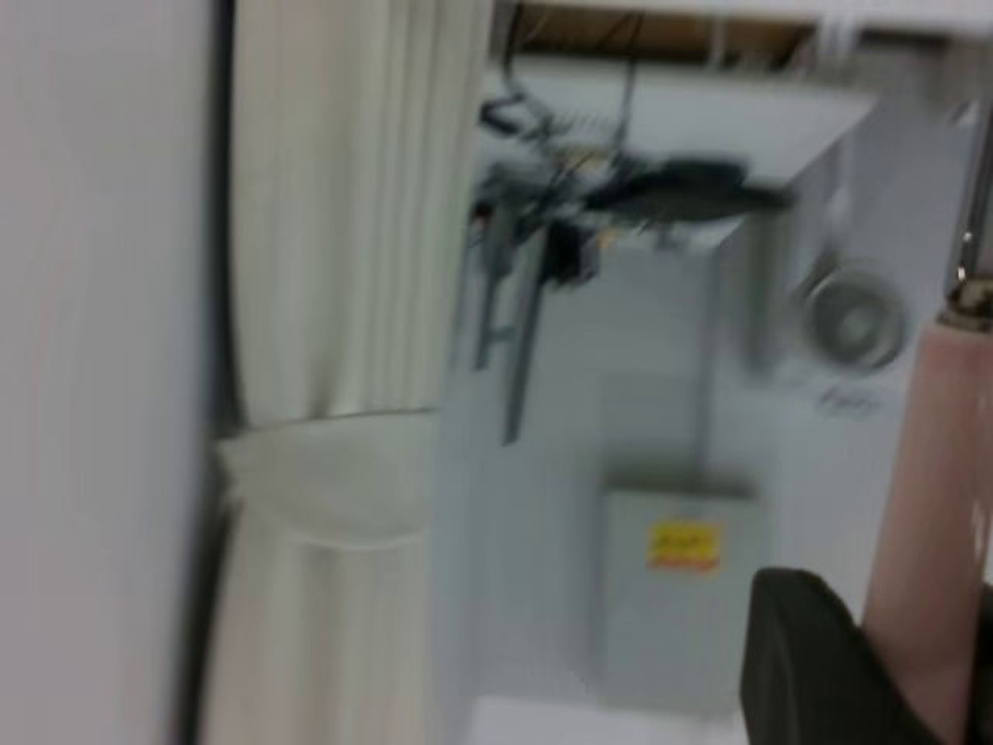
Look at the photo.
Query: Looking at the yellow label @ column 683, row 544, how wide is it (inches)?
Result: I'd estimate 5.0in.
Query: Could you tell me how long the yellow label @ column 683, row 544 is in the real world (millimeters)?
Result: My estimate is 188mm.
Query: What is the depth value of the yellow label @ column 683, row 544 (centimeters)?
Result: Somewhere near 242.2cm.
